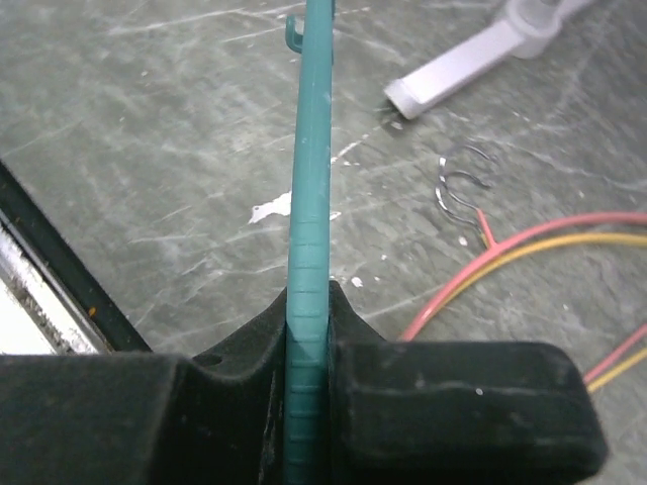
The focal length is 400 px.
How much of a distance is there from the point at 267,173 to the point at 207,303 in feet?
0.351

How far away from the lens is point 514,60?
39.0 cm

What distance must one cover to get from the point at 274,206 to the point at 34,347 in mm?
176

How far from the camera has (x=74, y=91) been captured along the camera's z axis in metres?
0.298

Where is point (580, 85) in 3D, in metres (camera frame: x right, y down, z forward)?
(0.252, -0.156, 0.396)

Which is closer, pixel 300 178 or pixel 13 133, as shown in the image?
pixel 300 178

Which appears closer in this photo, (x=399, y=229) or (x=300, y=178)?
(x=300, y=178)

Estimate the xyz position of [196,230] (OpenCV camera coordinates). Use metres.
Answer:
(-0.096, -0.006, 0.282)

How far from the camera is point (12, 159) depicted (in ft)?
0.902

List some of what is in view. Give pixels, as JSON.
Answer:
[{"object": "teal hanger", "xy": [309, 172]}]

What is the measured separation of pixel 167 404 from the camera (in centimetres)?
3.1

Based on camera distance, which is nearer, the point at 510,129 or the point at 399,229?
the point at 399,229

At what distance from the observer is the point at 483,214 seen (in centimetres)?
29.9

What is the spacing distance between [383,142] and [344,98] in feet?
0.171

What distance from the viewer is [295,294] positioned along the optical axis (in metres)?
0.105

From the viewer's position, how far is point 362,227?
0.305 metres

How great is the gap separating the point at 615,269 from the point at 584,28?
269 mm

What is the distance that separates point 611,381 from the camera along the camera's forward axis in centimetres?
30.3
